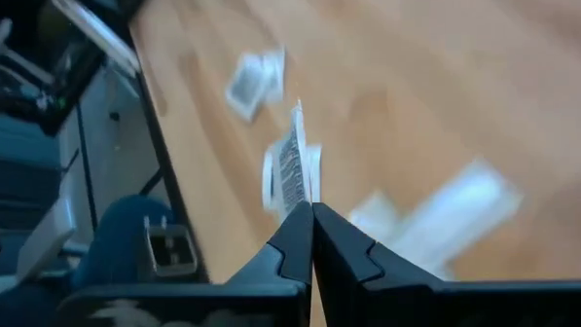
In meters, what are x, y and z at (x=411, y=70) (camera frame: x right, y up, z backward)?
(0.087, 0.067, -0.230)

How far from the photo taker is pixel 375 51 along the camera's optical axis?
0.25m

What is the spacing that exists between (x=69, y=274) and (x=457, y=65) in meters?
0.82

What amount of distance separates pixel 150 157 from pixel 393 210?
6.245 ft

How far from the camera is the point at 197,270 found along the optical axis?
29.3cm

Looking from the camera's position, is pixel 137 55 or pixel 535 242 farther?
pixel 137 55

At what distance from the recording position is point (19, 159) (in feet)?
7.73

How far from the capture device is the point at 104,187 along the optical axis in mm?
2145

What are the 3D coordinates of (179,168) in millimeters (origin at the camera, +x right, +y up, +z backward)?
(-127, -6, -362)

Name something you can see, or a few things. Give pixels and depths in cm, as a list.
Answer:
- long pale strip packet [445,211]: 19.7 cm

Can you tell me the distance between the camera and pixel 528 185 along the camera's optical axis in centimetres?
17.6

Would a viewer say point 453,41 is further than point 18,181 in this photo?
No

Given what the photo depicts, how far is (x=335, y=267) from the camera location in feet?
0.25

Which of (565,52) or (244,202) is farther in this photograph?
(244,202)

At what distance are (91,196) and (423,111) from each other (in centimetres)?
253.3

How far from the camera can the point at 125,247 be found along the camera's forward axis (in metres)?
0.53

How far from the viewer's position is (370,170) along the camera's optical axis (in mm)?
231

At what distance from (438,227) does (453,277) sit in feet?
0.10
